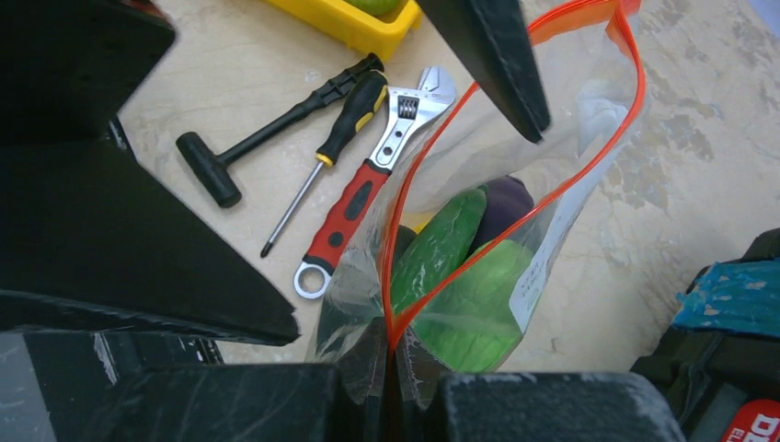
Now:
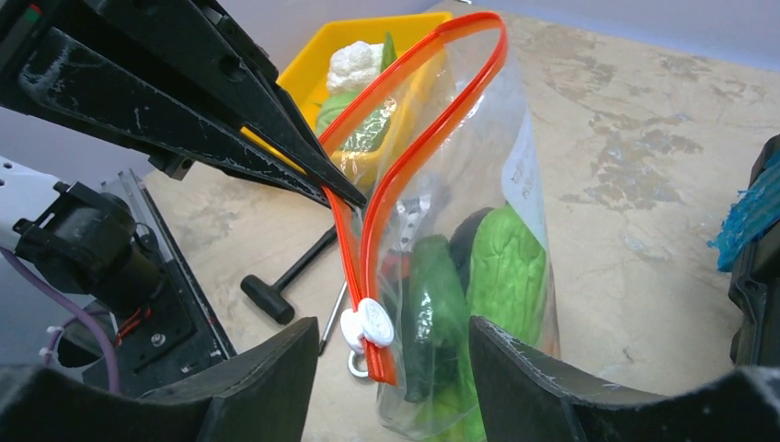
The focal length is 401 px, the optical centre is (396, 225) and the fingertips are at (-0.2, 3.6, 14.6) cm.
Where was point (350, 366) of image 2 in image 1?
[296, 282]
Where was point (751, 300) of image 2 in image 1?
[692, 388]
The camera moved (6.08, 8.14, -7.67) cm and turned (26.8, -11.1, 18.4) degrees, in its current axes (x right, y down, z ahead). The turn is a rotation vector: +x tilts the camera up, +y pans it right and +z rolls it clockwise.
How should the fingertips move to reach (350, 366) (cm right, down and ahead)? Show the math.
Same point in image 1: (296, 282)
Lens distortion: small
Corrected for the turn = (296, 282) rotated by (-26.8, 11.1, -18.4) degrees = (425, 521)
Disparity in y = 521 - 366 = 155 px
Pixels from centre = 521 - 225 = 296 px
Depth = (focal length * move down - pixels from centre * move ahead) / disparity = (401 * 8.14 - 296 * (-7.67)) / 155 = (3264.14 - (-2270.32)) / 155 = 5534.46 / 155 = 35.7 cm
Right of the camera = (x - centre x) * depth / focal length = (350 - 396) * 35.7 / 401 = -4.1 cm
Down from the camera = (y - centre y) * depth / focal length = (366 - 225) * 35.7 / 401 = 12.6 cm
From the fingertips = (right, down, depth) - fingertips = (-4.1, 12.6, 35.7) - (-0.2, 3.6, 14.6) = (-3.9, 9.0, 21.1) cm
Is that point where the fingertips would close? no
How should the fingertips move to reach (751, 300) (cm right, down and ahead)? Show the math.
Same point in image 1: (692, 388)
Lens distortion: small
Corrected for the turn = (692, 388) rotated by (-26.8, 11.1, -18.4) degrees = (1092, 555)
Disparity in x = 1092 - 751 = 341 px
Pixels from centre = 1092 - 396 = 696 px
Depth = (focal length * move right - pixels from centre * move ahead) / disparity = (401 * 6.08 - 696 * (-7.67)) / 341 = (2438.08 - (-5338.32)) / 341 = 7776.4 / 341 = 22.8 cm
Right of the camera ≈ 20.5 cm
Down from the camera ≈ 4.3 cm
From the fingertips = (right, down, depth) - fingertips = (20.5, 4.3, 22.8) - (-0.2, 3.6, 14.6) = (20.7, 0.7, 8.2) cm
Is that point where the fingertips would close? no
